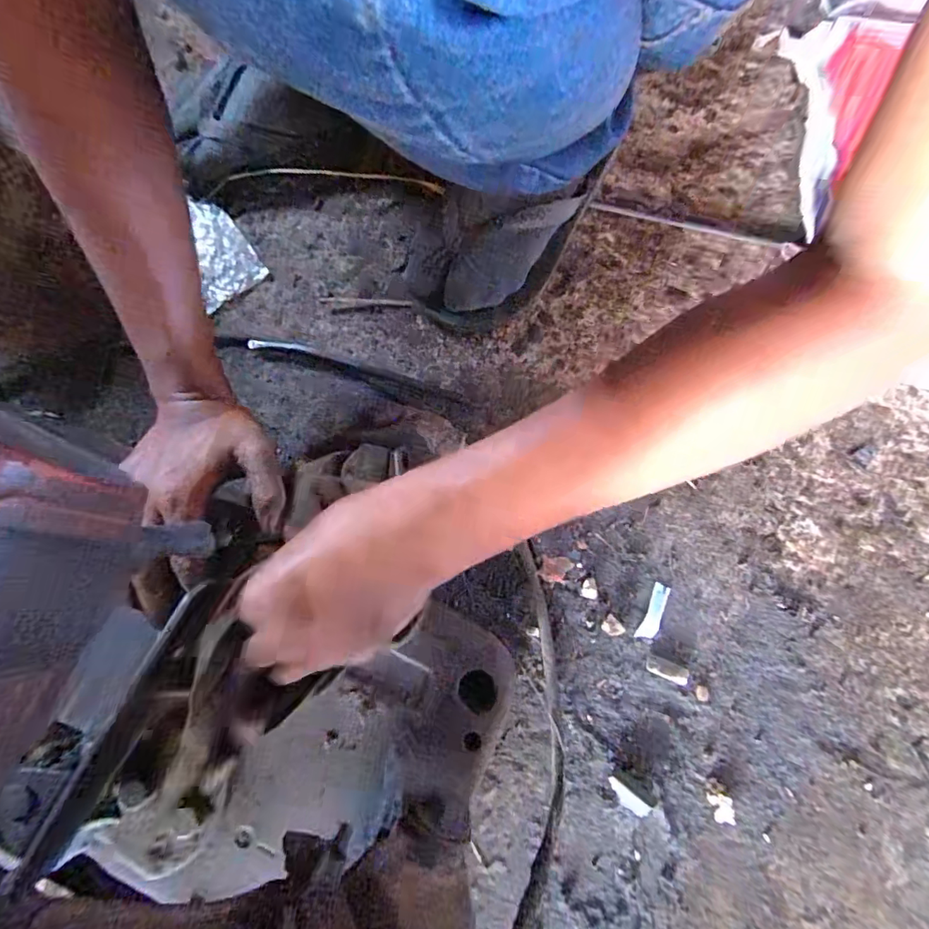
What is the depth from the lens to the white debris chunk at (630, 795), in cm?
36.3
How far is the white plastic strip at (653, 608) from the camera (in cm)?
39.5
